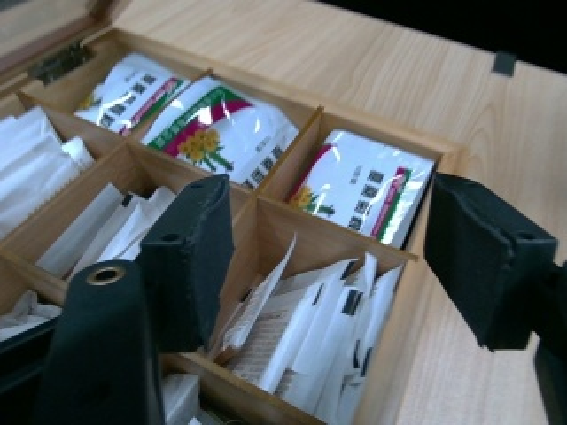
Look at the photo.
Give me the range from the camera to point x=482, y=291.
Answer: 8.1 cm
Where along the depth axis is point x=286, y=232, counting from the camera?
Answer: 17.2 cm
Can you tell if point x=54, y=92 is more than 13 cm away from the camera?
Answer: Yep
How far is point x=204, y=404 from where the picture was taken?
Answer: 14.6 cm
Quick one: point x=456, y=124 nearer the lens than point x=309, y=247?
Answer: Nope
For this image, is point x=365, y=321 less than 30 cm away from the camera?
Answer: Yep
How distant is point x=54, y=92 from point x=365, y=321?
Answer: 20.0 cm
